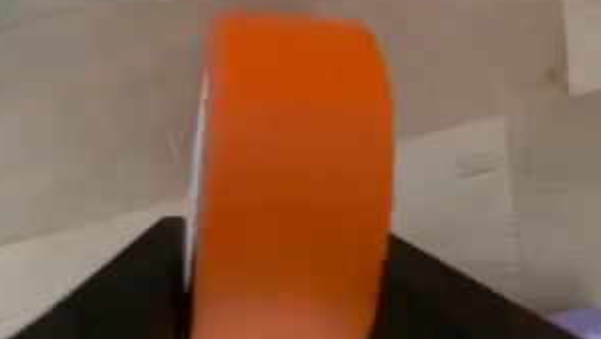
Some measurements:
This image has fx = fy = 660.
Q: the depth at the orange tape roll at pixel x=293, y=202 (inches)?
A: 3.2
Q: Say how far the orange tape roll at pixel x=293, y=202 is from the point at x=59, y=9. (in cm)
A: 7.3
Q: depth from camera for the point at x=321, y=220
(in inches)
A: 3.2
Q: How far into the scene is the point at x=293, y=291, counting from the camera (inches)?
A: 3.3
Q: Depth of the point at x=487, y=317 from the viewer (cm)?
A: 7.5
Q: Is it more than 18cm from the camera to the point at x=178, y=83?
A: no
